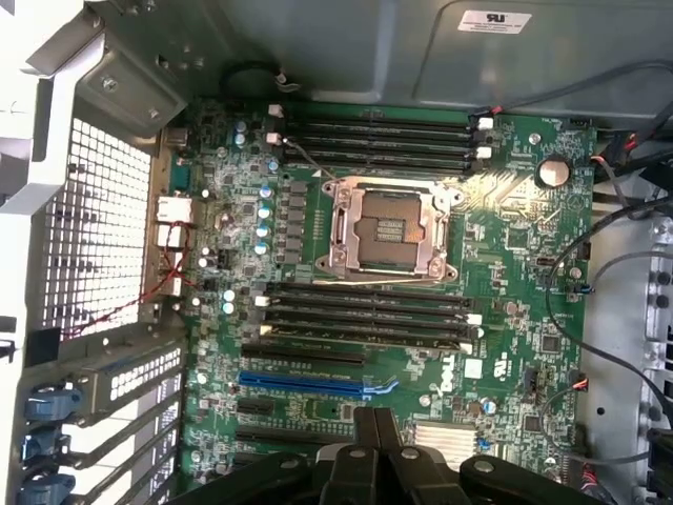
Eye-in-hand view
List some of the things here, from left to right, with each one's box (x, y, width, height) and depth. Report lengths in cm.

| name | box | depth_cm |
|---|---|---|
| red wire | [62, 221, 131, 116] | 29.6 |
| green motherboard | [170, 101, 426, 388] | 29.9 |
| black cable | [219, 60, 82, 39] | 28.1 |
| black cable | [490, 60, 183, 54] | 23.8 |
| black cable | [590, 250, 83, 39] | 25.2 |
| black cable | [591, 156, 61, 65] | 26.9 |
| black cable | [632, 102, 41, 44] | 28.8 |

